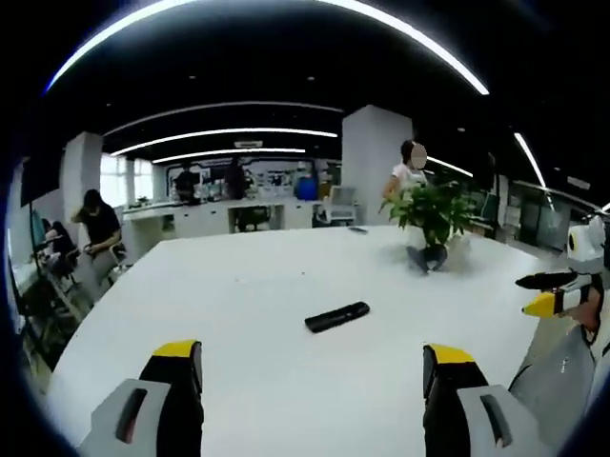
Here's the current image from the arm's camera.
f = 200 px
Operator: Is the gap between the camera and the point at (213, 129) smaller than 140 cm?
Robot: No
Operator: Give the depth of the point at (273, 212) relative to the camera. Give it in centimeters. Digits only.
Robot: 291.5
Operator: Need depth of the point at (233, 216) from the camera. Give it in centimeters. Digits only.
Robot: 259.1
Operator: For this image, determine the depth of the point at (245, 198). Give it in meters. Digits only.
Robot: 2.940
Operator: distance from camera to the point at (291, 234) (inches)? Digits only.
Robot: 41.0
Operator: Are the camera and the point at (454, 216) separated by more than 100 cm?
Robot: No
